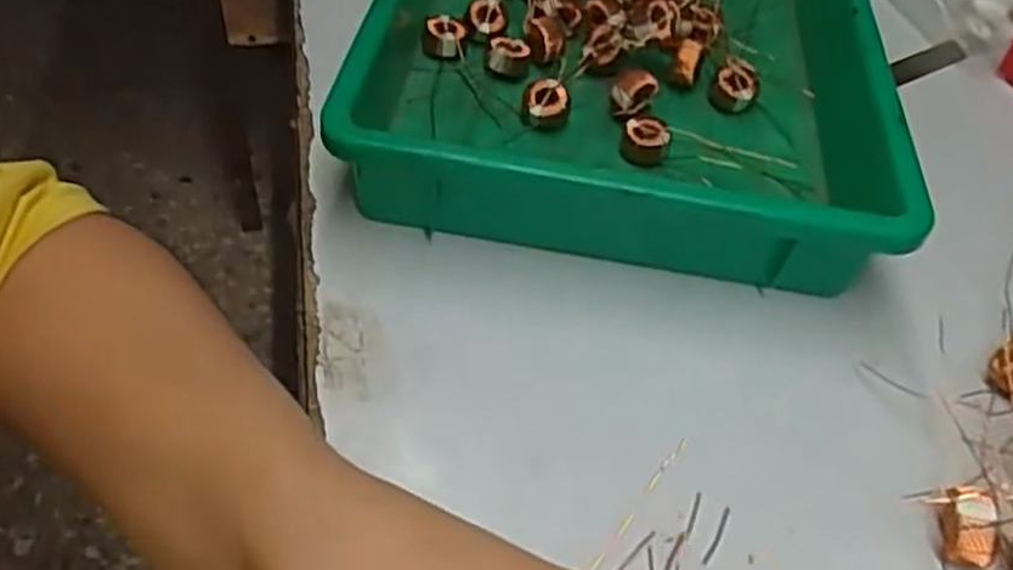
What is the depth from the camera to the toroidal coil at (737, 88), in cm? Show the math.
Opposite edges: (734, 56), (734, 114)
Physical size parallel to the image plane ~ 3.1 cm
Size in the image = 114 - 56 = 58 px
Focal length ~ 860 px
Distance = focal length * physical size / size in the image = 860 * 3.1 / 58 = 46.0 cm
